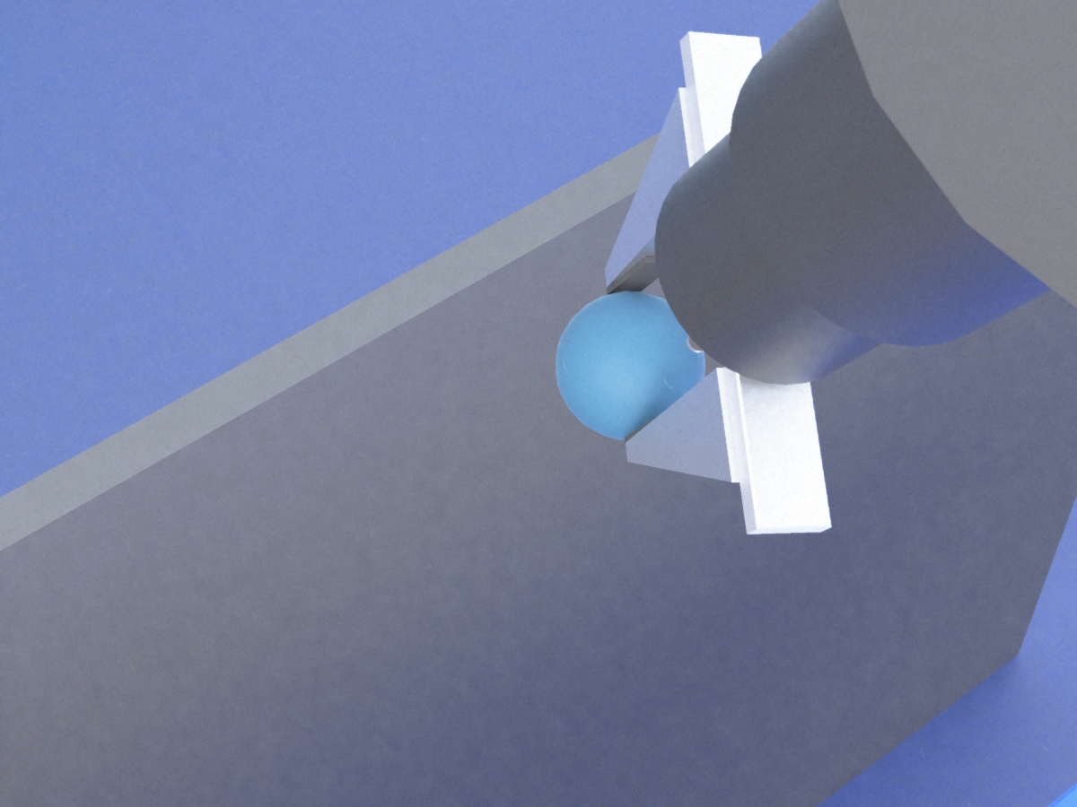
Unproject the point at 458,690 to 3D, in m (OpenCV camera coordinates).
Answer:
(-0.039, 0.141, 0.914)

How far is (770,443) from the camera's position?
0.419m

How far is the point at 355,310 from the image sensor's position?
692 millimetres

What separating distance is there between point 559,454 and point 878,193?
1.643 ft

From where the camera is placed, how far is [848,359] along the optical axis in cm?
40.7

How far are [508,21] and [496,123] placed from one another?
0.516 ft

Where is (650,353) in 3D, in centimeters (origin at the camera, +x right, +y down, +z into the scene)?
(2.9, -1.3, 47.8)

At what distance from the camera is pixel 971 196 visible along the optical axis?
0.933 feet

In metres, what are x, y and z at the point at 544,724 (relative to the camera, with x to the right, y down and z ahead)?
(0.003, 0.173, 1.005)

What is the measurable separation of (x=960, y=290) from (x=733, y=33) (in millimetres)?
1686

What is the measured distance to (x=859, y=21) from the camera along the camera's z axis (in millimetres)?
284

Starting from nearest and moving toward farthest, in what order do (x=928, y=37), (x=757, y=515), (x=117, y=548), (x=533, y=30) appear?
(x=928, y=37)
(x=757, y=515)
(x=117, y=548)
(x=533, y=30)

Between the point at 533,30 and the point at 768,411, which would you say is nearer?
the point at 768,411

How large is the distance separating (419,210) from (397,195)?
31mm

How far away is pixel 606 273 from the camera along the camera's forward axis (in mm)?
500

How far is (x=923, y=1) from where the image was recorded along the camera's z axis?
27.0cm

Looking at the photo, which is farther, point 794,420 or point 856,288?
point 794,420

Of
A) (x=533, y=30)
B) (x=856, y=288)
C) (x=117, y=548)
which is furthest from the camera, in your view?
(x=533, y=30)

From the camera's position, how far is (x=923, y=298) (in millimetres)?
348

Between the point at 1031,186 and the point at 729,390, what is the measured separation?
6.22 inches

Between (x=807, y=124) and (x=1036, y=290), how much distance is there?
53mm

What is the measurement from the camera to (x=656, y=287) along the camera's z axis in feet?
2.575
